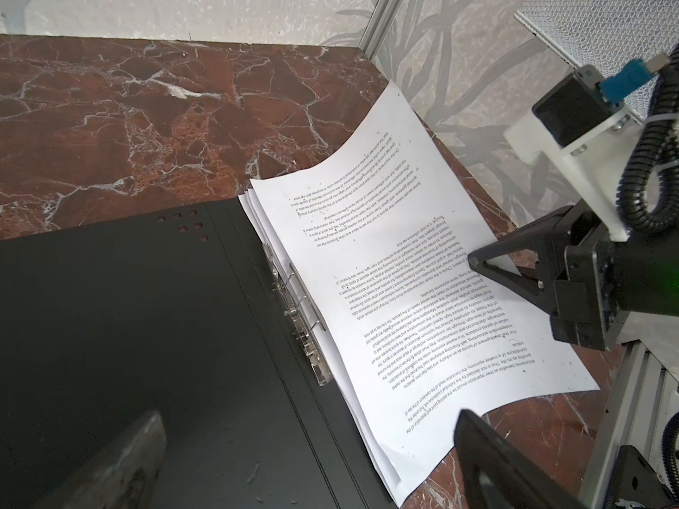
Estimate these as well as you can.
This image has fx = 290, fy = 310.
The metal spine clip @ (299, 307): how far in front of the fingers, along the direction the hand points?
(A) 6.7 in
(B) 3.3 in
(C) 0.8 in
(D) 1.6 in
A
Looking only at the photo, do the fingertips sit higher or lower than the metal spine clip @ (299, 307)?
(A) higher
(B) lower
B
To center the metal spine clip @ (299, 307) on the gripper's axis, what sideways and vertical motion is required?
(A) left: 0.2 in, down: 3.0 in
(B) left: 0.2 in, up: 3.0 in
A
